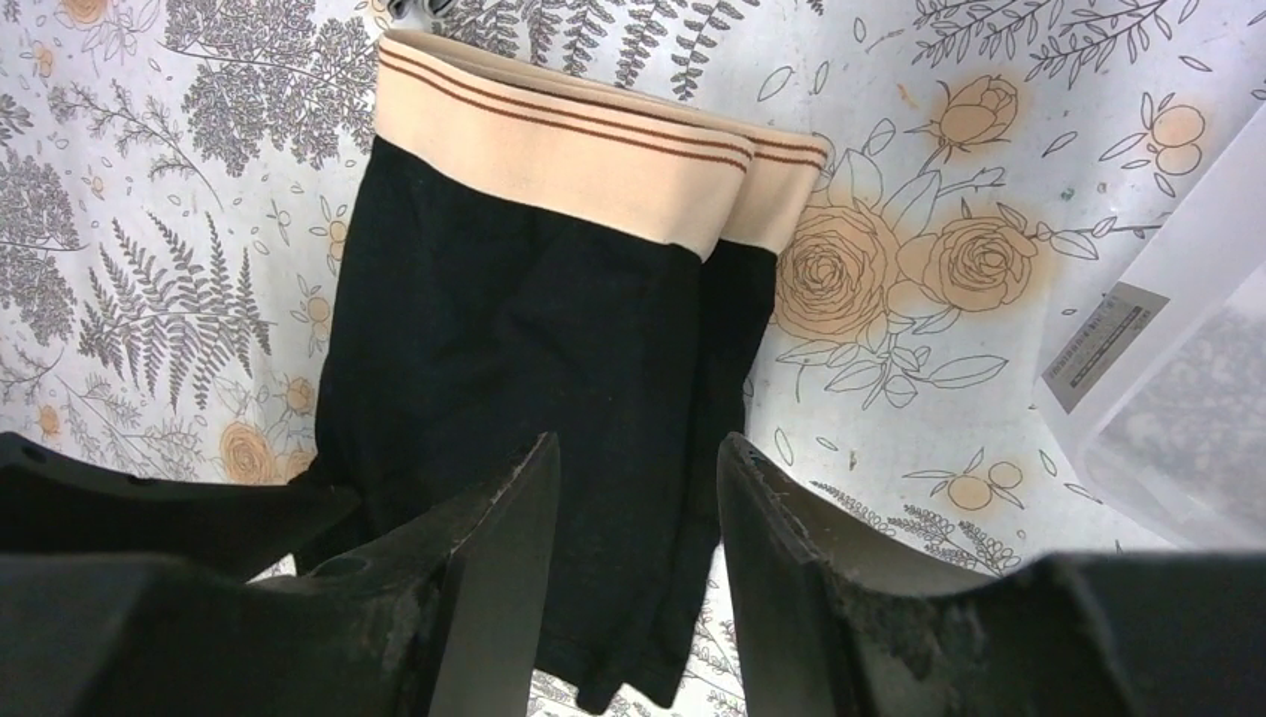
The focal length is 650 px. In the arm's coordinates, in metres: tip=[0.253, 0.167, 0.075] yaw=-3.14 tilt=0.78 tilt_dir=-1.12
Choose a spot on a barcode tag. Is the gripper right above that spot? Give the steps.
Barcode tag: pixel (1127, 309)
Going straight down, the gripper lands at: (720, 386)
Error right in the picture ≈ 0.102 m
Error up in the picture ≈ 0.030 m
Picture right, in the arm's axes = (cos(yaw), sin(yaw)) = (cos(-3.14), sin(-3.14)) = (-1.000, -0.002)
Picture up, in the arm's axes = (-sin(yaw), cos(yaw)) = (0.002, -1.000)
Move = error right * picture right + error up * picture up = 0.102 * (-1.000, -0.002) + 0.030 * (0.002, -1.000) = (-0.102, -0.030) m
Goal = tip + move = (0.253, 0.167) + (-0.102, -0.030) = (0.151, 0.137) m
Length of the move = sqrt((-0.102)^2 + (-0.030)^2) = 0.106 m
Lined up (within 0.02 m)? 0.106 >= 0.02, so no
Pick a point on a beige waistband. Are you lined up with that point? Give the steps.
Beige waistband: pixel (784, 157)
Going straight down, the gripper lands at: (720, 386)
Error right in the picture ≈ 0.019 m
Error up in the picture ≈ 0.070 m
Picture right, in the arm's axes = (cos(yaw), sin(yaw)) = (cos(-3.14), sin(-3.14)) = (-1.000, -0.002)
Picture up, in the arm's axes = (-sin(yaw), cos(yaw)) = (0.002, -1.000)
Move = error right * picture right + error up * picture up = 0.019 * (-1.000, -0.002) + 0.070 * (0.002, -1.000) = (-0.019, -0.070) m
Goal = tip + move = (0.253, 0.167) + (-0.019, -0.070) = (0.234, 0.097) m
Length of the move = sqrt((-0.019)^2 + (-0.070)^2) = 0.073 m
Lined up (within 0.02 m)? 0.073 >= 0.02, so no
